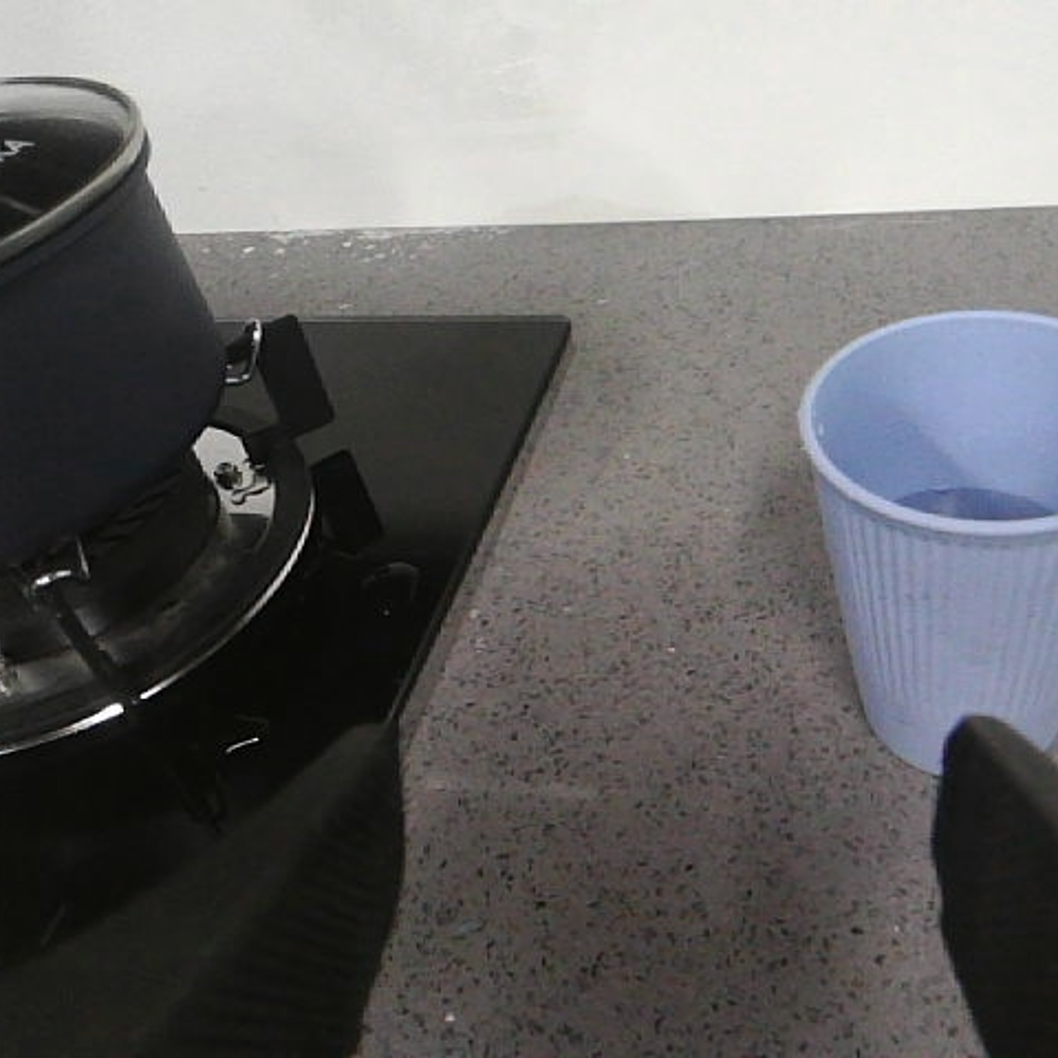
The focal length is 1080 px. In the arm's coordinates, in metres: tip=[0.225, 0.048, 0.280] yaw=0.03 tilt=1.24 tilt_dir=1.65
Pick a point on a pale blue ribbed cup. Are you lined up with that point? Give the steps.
Pale blue ribbed cup: at (990, 450)
Going straight down, the gripper lands: below the image
Gap right in the image ≈ 0.071 m
Gap up in the image ≈ 0.159 m
Image right, in the arm's axes = (cos(yaw), sin(yaw)) = (cos(0.03), sin(0.03)) = (1.000, 0.030)
Image up, in the arm's axes = (-sin(yaw), cos(yaw)) = (-0.030, 1.000)
Move = gap right · image right + gap up · image up = 0.071 · (1.000, 0.030) + 0.159 · (-0.030, 1.000) = (0.066, 0.161) m
New position = tip + move = (0.225, 0.048) + (0.066, 0.161) = (0.291, 0.209) m
Distance to move = √(0.066² + 0.161²) = 0.174 m
Lined up (within 0.02 m)? 0.174 ≥ 0.02, so no
